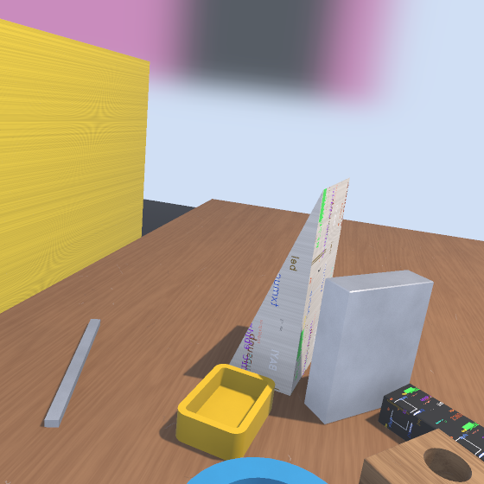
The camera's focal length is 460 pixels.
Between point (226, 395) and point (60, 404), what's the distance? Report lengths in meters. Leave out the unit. 0.133
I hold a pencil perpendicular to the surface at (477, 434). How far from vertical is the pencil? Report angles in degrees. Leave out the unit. 0
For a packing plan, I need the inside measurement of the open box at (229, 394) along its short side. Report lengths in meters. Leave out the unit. 0.044
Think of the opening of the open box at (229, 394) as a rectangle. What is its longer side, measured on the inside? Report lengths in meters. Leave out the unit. 0.068
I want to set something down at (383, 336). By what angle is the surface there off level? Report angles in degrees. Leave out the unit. 90
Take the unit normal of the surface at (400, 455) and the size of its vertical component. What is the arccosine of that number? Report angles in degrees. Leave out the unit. 0
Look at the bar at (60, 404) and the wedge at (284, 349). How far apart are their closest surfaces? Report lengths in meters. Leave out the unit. 0.131
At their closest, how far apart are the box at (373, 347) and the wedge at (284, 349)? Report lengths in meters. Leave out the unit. 0.015
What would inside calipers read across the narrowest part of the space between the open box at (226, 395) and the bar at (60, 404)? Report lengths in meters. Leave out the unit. 0.087
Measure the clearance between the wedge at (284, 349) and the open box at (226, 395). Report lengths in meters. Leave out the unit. 0.020
